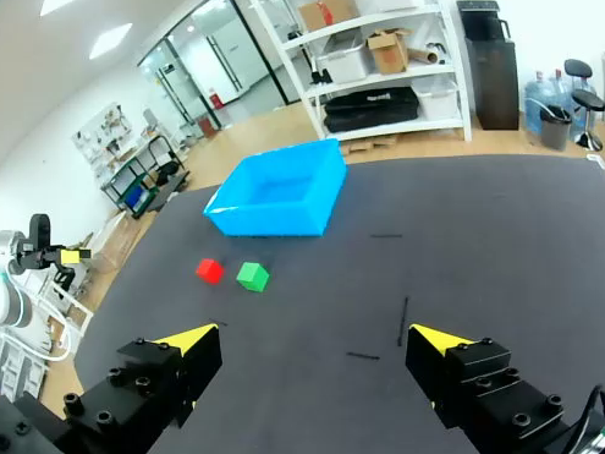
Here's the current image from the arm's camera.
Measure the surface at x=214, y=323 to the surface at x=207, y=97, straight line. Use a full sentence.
The Euclidean distance from the surface at x=214, y=323 to the surface at x=207, y=97 measures 461.4cm.
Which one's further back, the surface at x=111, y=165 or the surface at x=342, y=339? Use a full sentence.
In terms of distance to the camera, between the surface at x=111, y=165 and the surface at x=342, y=339 the larger belongs to the surface at x=111, y=165.
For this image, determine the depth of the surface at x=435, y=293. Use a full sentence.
The distance between the lens and the surface at x=435, y=293 is 25.1cm.
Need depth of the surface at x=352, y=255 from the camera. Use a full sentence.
From the viewpoint of this photo, the surface at x=352, y=255 is 34.1cm away.
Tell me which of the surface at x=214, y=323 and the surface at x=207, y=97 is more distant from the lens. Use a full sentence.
Looking at the surface at x=214, y=323 and the surface at x=207, y=97, the one further back is the surface at x=207, y=97.
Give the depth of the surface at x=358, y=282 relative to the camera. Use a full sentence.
The scene depth at the surface at x=358, y=282 is 30.8cm.
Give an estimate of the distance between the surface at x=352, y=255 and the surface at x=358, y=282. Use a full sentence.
The 3D distance between the surface at x=352, y=255 and the surface at x=358, y=282 comes to 4.5cm.
